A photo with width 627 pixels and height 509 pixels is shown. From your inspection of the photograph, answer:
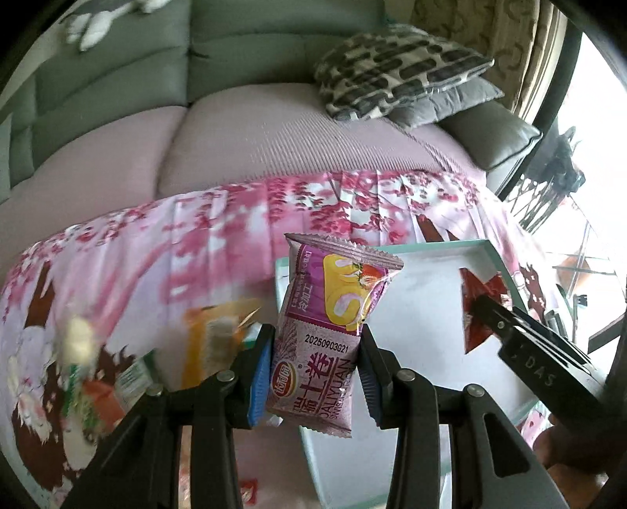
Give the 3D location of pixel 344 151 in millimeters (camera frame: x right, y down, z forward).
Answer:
(56, -209, 387)

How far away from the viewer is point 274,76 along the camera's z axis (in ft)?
1.975

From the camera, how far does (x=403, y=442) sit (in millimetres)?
50

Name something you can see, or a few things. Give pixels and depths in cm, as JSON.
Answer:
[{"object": "pink cherry-blossom cloth", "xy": [196, 243], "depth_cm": 25.3}, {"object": "purple Swiss-roll packet", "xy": [326, 332], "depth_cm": 10.1}, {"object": "patterned cushion", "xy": [395, 71], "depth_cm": 35.7}, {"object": "sofa", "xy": [254, 128], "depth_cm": 40.4}]

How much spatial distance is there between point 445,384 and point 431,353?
3.7 cm

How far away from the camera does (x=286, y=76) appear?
60.8 centimetres

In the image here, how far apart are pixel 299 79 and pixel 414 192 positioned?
623 mm

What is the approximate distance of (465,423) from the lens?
0.053m

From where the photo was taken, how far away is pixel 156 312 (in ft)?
0.674

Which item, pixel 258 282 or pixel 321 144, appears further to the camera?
pixel 321 144

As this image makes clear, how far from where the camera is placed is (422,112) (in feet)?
1.440

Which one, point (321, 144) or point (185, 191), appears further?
point (321, 144)

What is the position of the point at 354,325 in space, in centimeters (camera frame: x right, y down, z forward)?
(1.8, 2.4, 10.2)

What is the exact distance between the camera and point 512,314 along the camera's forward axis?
0.123 meters

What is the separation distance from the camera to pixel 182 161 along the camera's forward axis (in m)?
0.359

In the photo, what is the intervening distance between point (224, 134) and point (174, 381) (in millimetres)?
429

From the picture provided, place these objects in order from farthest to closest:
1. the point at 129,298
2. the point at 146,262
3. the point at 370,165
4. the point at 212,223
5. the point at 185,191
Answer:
the point at 370,165 > the point at 185,191 > the point at 212,223 > the point at 146,262 > the point at 129,298

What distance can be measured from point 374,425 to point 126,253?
329mm
